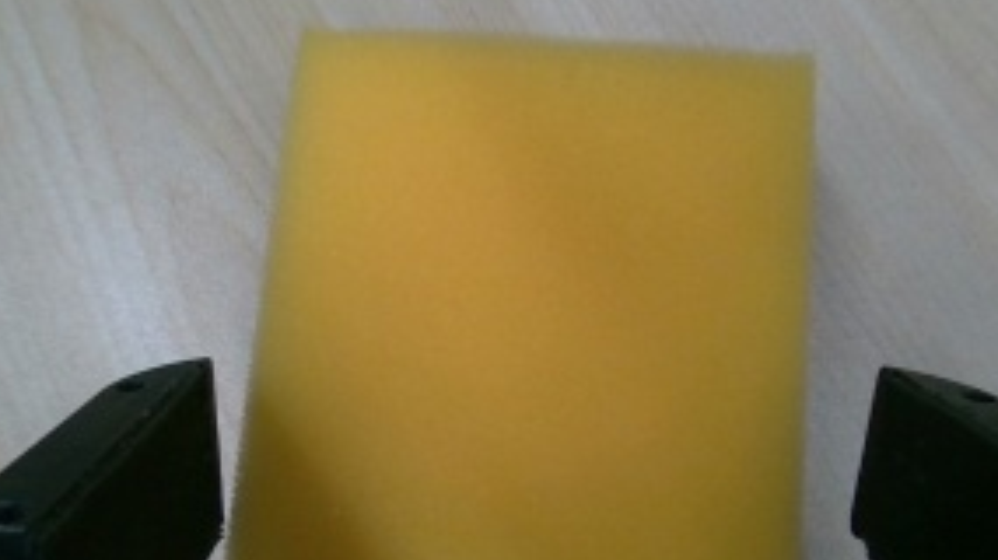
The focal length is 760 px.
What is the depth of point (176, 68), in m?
0.137
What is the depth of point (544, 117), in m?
0.102
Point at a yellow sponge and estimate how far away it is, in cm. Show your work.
Location: (527, 393)
Edge pixels: (253, 394), (799, 409)
Span in the image = √((799 - 253)² + (409 - 394)²) = 546 px
Actual span ≈ 6.9 cm
Distance from the camera = focal length · actual span / span in the image = 760 · 6.9 / 546 = 9.6 cm
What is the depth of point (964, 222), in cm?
12.3
